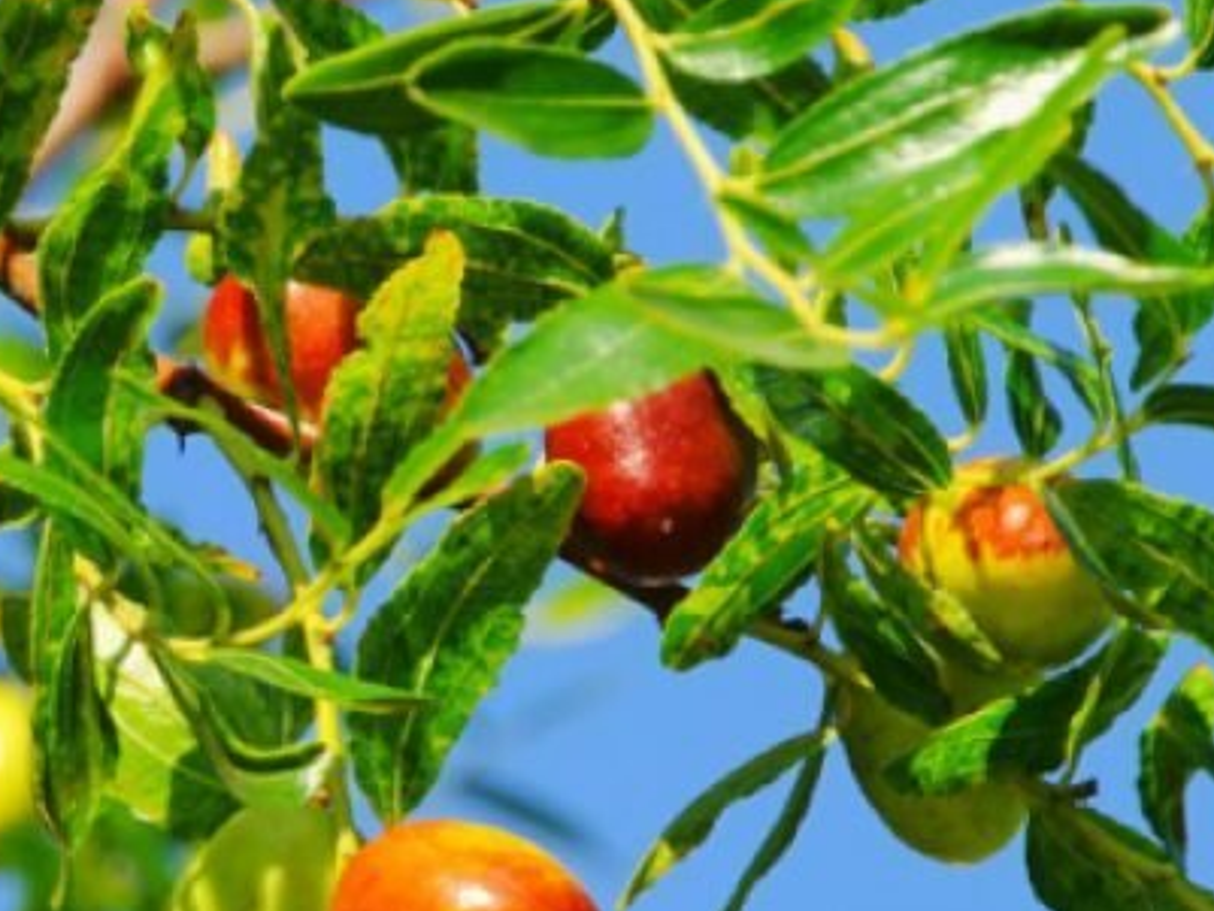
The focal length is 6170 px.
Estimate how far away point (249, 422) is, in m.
0.66
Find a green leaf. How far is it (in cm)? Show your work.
Pixel: (940, 131)
Edges: (779, 216), (1161, 10)
Apparent span = √((1161 − 779)² + (216 − 10)²) = 434 px
Physical span ≈ 3.8 cm
Depth = focal length × physical span ÷ apparent span = 6170 × 3.8 ÷ 434 = 54.0 cm
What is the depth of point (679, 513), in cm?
64.0
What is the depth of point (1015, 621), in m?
0.66
